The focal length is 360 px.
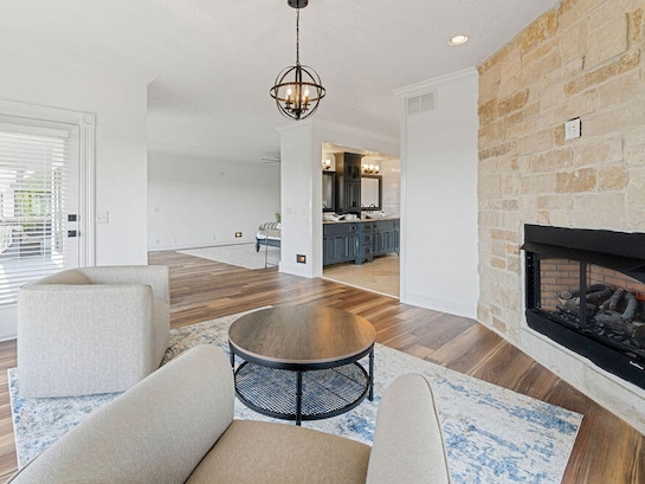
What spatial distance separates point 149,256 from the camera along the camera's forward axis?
8.25 m

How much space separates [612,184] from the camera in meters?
2.12

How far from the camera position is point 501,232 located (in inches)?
129

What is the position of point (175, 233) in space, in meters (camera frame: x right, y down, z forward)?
(-4.00, -0.23, 9.61)

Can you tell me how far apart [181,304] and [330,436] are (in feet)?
11.5

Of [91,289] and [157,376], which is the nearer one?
[157,376]

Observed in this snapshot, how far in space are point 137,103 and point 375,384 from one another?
356cm

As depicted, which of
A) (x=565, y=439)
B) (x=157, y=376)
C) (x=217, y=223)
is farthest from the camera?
(x=217, y=223)

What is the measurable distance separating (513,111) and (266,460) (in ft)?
10.5

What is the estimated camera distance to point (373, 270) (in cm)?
659

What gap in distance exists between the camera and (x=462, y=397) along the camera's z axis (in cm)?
221

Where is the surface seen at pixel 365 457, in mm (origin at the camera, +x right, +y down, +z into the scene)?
(126, 643, 1071)

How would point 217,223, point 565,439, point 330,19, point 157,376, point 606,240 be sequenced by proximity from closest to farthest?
point 157,376 → point 565,439 → point 606,240 → point 330,19 → point 217,223

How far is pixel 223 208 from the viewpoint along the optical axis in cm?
1063

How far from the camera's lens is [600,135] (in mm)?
2200

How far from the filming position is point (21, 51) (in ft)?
9.85

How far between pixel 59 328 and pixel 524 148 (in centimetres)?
349

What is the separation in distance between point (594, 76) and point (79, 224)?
4241 millimetres

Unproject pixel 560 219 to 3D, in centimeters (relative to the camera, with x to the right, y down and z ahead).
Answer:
(165, -16, 253)

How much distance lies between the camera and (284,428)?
3.91ft

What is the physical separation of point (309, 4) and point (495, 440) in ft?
9.57

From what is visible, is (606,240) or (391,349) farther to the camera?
(391,349)
